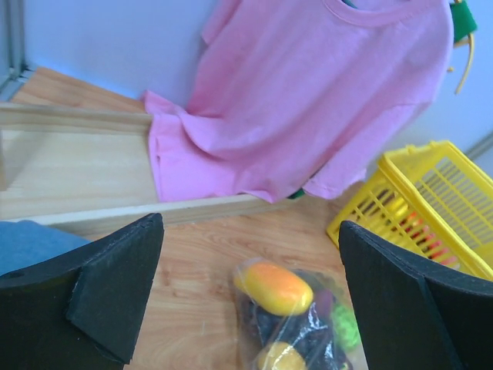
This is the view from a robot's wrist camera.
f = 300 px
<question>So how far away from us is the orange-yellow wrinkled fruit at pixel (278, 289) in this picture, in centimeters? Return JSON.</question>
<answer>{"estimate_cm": 42.4}</answer>
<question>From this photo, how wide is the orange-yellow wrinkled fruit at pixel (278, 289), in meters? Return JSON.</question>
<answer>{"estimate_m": 0.063}</answer>
